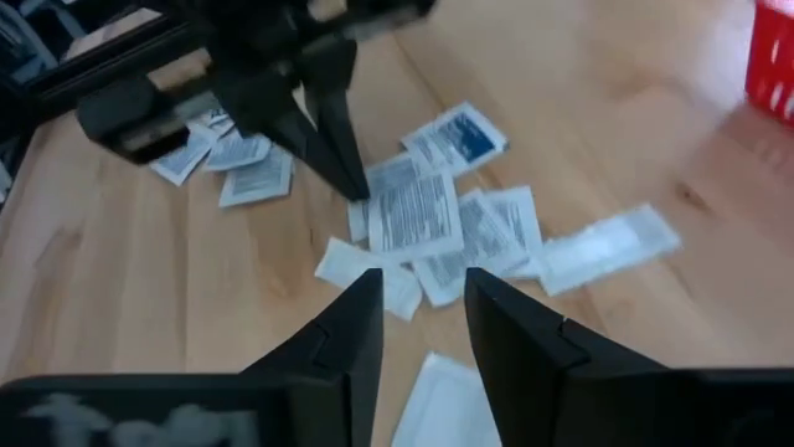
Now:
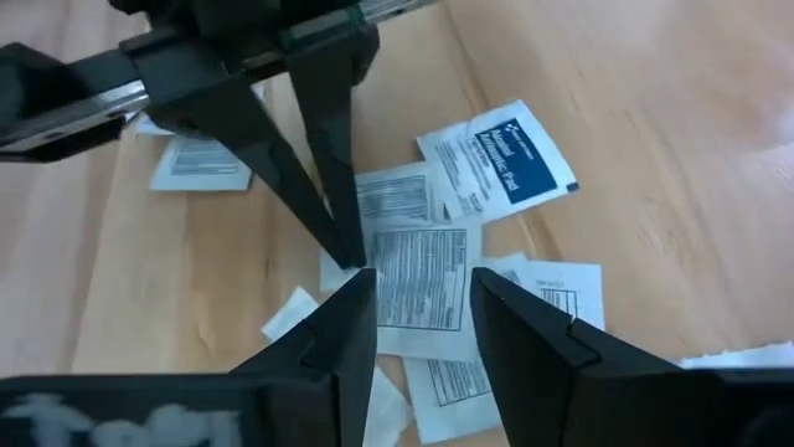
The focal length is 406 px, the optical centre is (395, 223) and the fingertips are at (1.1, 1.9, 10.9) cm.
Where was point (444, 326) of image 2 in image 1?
[440, 235]
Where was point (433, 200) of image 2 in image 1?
[419, 171]
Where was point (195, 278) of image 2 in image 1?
[263, 257]
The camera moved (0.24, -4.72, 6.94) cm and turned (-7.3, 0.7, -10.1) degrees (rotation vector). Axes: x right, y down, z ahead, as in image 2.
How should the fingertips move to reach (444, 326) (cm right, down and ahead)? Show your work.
Same point in image 1: (440, 235)
Lens distortion: small
Corrected for the turn = (440, 235) rotated by (7.3, -0.7, 10.1) degrees = (437, 191)
Disparity in y = 191 - 326 = -135 px
Pixels from centre = 191 - 223 = -32 px
Depth = (focal length × move down - pixels from centre × move ahead) / disparity = (406 × (-4.72) - (-32) × 6.94) / (-135) = (-1916.32 - (-222.08)) / (-135) = -1694.24 / (-135) = 12.5 cm
Right of the camera = (x - centre x) × depth / focal length = (444 - 395) × 12.5 / 406 = 1.5 cm
Down from the camera = (y - centre y) × depth / focal length = (326 - 223) × 12.5 / 406 = 3.2 cm
From the fingertips = (right, down, depth) - fingertips = (1.5, 3.2, 12.5) - (1.1, 1.9, 10.9) = (0.4, 1.3, 1.6) cm
Is that point where the fingertips would close? no
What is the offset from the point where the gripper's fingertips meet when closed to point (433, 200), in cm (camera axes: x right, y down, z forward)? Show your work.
Same point in image 1: (419, 171)
Lens distortion: small
Corrected for the turn = (419, 171) rotated by (7.3, -0.7, 10.1) degrees = (428, 122)
Disparity in y = 122 - 200 = -78 px
Pixels from centre = 122 - 223 = -101 px
Depth = (focal length × move down - pixels from centre × move ahead) / disparity = (406 × (-4.72) - (-101) × 6.94) / (-78) = (-1916.32 - (-700.94)) / (-78) = -1215.38 / (-78) = 15.6 cm
Right of the camera = (x - centre x) × depth / focal length = (433 - 395) × 15.6 / 406 = 1.5 cm
Down from the camera = (y - centre y) × depth / focal length = (200 - 223) × 15.6 / 406 = -0.9 cm
From the fingertips = (right, down, depth) - fingertips = (1.5, -0.9, 15.6) - (1.1, 1.9, 10.9) = (0.4, -2.8, 4.7) cm
Is that point where the fingertips would close? no
